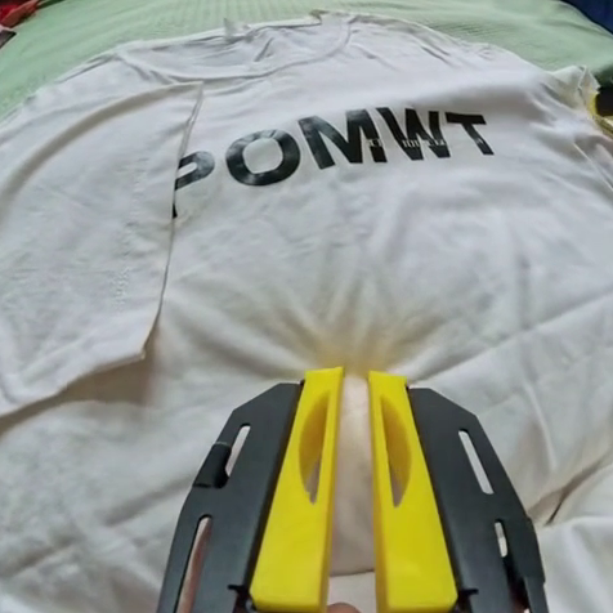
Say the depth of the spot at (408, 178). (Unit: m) around 0.218m
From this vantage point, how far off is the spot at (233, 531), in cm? around 6.7cm
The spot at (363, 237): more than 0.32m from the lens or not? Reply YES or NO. NO
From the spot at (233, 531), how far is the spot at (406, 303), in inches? around 5.3in
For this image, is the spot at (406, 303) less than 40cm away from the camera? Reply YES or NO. YES
